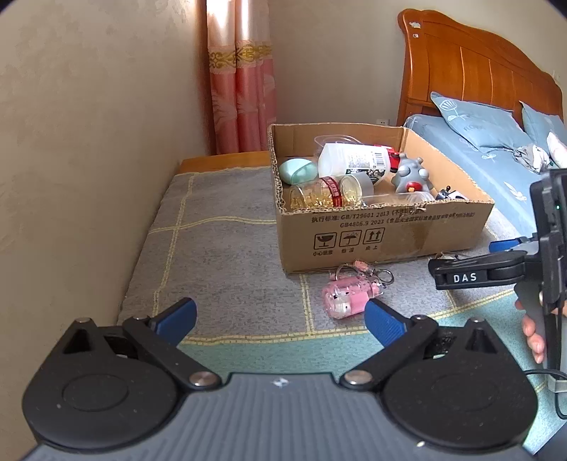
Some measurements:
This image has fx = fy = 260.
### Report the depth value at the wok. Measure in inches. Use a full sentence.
I can't see the wok here.

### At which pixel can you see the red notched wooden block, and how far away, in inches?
I can't spot any red notched wooden block.

